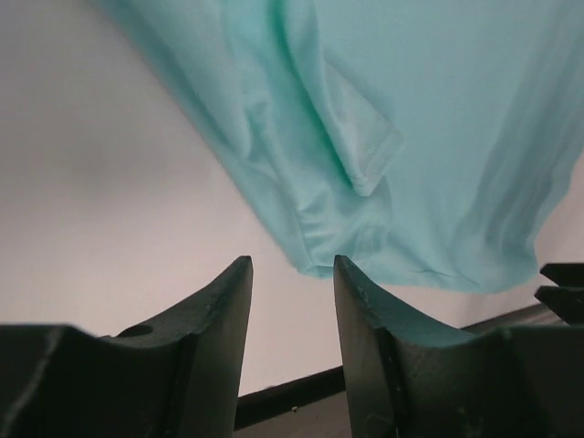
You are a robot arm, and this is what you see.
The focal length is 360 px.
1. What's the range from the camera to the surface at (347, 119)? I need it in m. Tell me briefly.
0.209 metres or so.
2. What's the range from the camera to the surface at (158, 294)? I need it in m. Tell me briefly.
0.198 metres or so.
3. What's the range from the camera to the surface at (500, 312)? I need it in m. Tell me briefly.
0.513 metres or so.
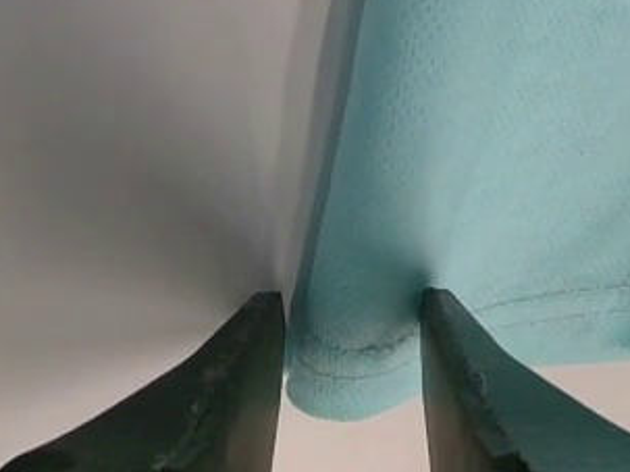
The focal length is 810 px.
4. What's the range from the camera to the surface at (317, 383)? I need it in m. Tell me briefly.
0.152 metres or so.
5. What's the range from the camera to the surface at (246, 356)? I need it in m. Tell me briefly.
0.114 metres or so.
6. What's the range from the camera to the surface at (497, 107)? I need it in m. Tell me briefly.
0.136 metres or so.
